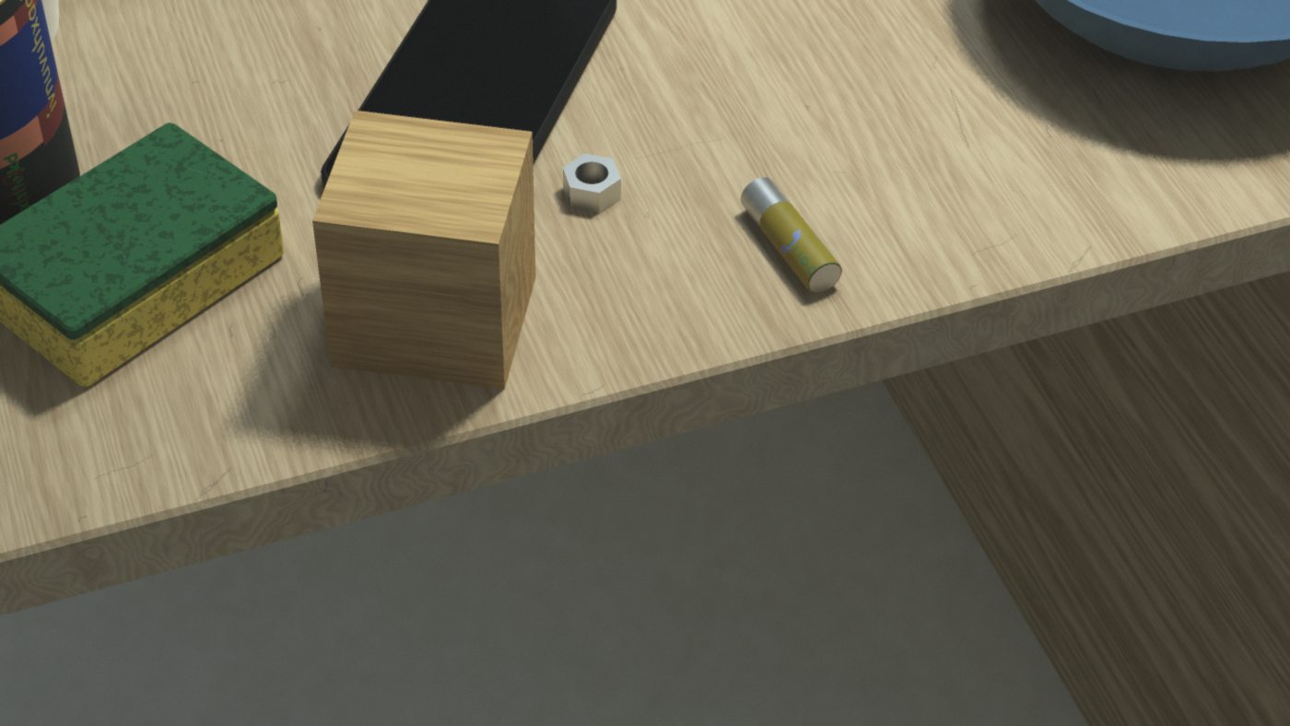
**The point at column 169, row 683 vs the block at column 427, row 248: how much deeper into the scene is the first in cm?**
88.7

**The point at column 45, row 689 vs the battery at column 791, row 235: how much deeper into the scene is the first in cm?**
80.3

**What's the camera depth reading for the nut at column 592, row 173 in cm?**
83.5

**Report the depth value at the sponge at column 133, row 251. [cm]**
76.6

